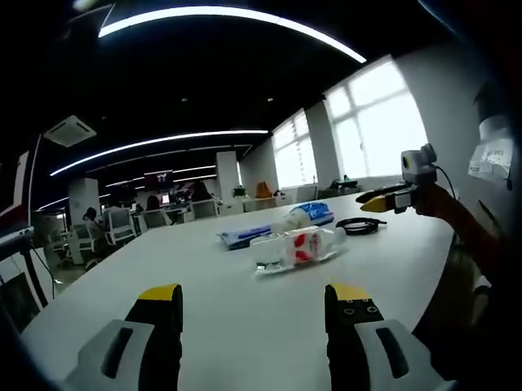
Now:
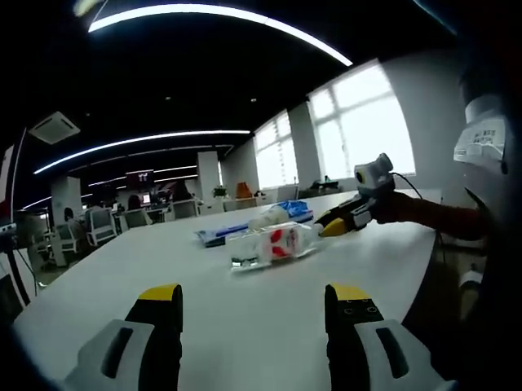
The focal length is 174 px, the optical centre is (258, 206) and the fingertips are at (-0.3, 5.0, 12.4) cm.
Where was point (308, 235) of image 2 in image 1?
[331, 240]
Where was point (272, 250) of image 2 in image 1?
[296, 254]
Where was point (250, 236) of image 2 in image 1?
[275, 240]
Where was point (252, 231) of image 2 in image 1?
[276, 235]
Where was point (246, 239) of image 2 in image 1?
[271, 243]
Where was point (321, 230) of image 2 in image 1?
[343, 234]
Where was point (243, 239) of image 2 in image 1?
[268, 243]
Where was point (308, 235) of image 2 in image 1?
[331, 239]
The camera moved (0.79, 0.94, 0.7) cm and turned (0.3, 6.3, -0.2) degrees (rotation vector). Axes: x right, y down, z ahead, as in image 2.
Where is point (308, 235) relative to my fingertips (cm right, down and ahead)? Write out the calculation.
Match in image 1: (331, 240)
Lens distortion: small
Corrected for the turn = (331, 240) rotated by (-0.3, -6.3, 0.2) degrees = (309, 240)
Disparity in y = 240 - 235 = 5 px, too small to triangulate
Estimated depth ~ 28.6 cm
Right of the camera ~ 8.7 cm
Down from the camera ~ 5.1 cm
Offset = (right, down, depth) - fingertips = (8.7, 5.1, 28.6) - (-0.3, 5.0, 12.4) = (9.0, 0.1, 16.2) cm
Between the fingers? no
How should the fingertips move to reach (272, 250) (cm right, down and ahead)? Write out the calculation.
Match in image 1: (296, 254)
Lens distortion: small
Corrected for the turn = (296, 254) rotated by (-0.3, -6.3, 0.2) degrees = (276, 254)
Disparity in x = 276 - 272 = 4 px, too small to triangulate
Estimated depth ~ 26.7 cm
Right of the camera ~ 2.3 cm
Down from the camera ~ 7.0 cm
Offset = (right, down, depth) - fingertips = (2.3, 7.0, 26.7) - (-0.3, 5.0, 12.4) = (2.6, 2.0, 14.3) cm
Between the fingers? no
